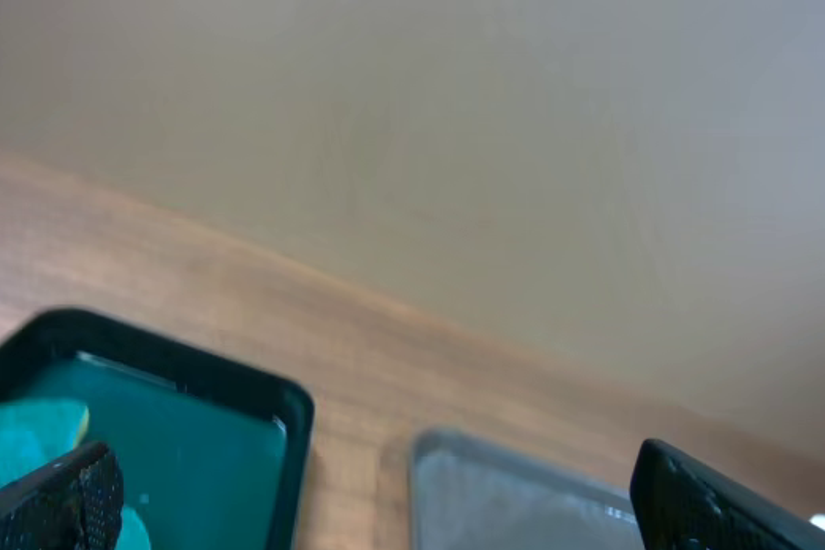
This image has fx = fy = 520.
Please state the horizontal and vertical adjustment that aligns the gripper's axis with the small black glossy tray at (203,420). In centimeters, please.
11.7 cm left; 16.1 cm down.

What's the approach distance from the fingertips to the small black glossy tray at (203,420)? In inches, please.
7.9 in.

